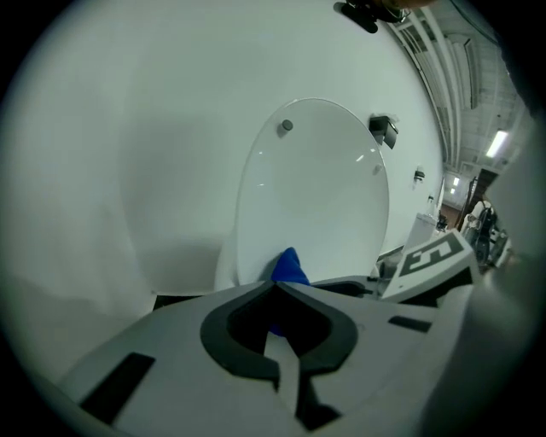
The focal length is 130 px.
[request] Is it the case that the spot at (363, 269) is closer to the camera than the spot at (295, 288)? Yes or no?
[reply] no
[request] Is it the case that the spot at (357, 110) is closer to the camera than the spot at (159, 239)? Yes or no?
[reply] no
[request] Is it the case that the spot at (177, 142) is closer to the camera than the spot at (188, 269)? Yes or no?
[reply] yes
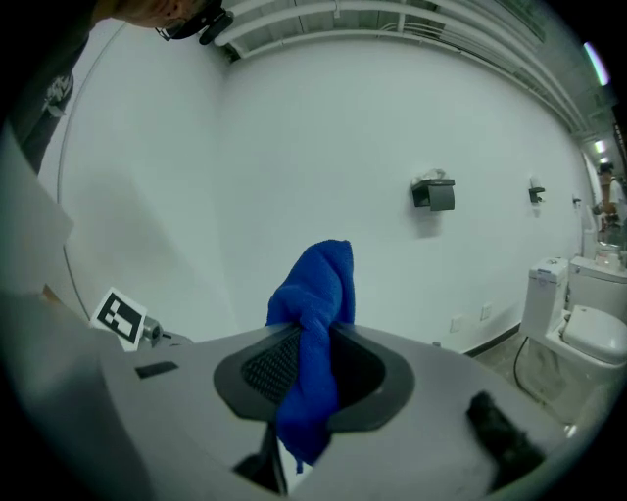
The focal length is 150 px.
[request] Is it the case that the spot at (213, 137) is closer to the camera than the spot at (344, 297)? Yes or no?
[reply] no
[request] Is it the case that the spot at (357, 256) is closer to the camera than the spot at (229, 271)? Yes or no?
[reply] yes
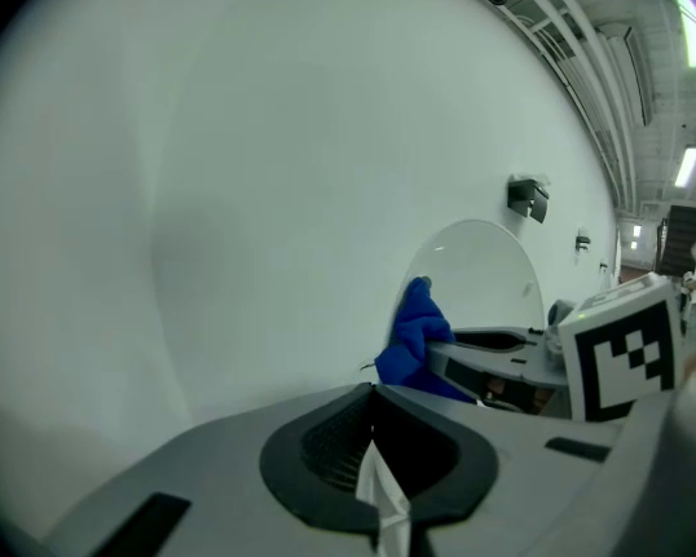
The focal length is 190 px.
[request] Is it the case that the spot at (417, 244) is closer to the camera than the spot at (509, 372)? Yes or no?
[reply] no
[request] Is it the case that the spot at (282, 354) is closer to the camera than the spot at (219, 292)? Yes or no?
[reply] no
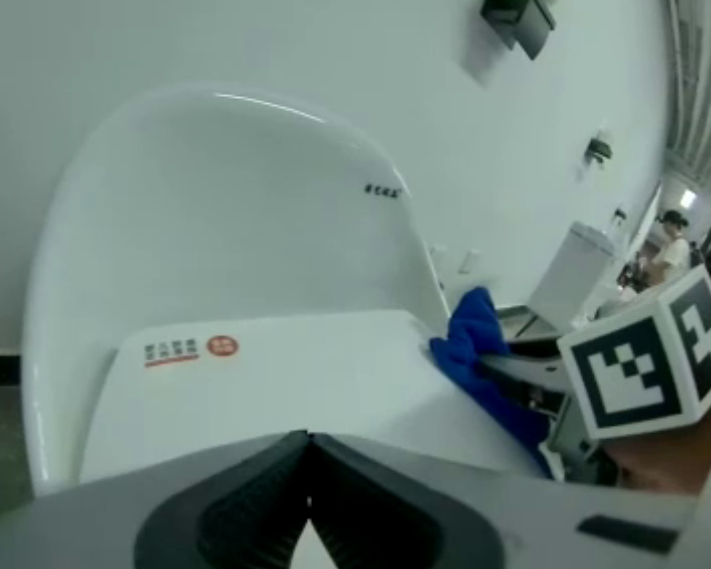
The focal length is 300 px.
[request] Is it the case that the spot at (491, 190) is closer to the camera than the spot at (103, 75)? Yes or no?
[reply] no
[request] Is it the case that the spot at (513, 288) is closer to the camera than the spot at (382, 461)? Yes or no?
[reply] no
